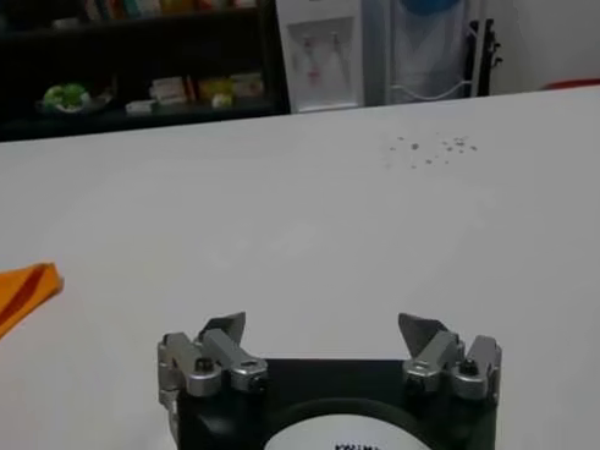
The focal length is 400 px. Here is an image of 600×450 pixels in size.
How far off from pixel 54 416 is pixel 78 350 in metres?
0.054

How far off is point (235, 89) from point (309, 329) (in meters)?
1.718

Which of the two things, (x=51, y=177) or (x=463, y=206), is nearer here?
(x=463, y=206)

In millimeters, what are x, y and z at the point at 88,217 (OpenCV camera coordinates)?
(-248, -9, 469)

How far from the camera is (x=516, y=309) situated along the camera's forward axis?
0.933 feet

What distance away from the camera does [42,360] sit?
30.4 cm

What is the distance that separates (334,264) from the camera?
348 millimetres

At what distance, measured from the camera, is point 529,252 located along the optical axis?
328mm

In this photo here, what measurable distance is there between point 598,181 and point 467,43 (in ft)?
5.012

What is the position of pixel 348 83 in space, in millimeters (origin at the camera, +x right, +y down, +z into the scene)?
(191, -550, 1561)

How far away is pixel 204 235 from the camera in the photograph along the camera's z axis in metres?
0.408

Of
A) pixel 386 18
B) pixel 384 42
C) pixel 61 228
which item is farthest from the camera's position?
pixel 384 42

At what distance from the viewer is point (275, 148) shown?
553mm

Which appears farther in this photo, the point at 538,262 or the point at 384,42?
the point at 384,42

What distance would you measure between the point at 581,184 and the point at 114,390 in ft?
1.493

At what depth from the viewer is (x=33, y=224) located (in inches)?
18.61

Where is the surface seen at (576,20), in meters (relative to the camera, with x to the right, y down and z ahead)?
(1.159, -0.858, 1.658)

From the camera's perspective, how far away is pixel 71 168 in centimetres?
59.3

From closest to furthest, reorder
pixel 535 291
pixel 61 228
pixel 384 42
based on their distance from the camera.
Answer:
pixel 535 291, pixel 61 228, pixel 384 42

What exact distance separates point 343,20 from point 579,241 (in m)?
1.318

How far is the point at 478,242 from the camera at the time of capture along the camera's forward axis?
13.63 inches

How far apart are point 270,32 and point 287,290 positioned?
154.7 centimetres

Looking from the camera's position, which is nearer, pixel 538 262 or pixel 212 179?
pixel 538 262
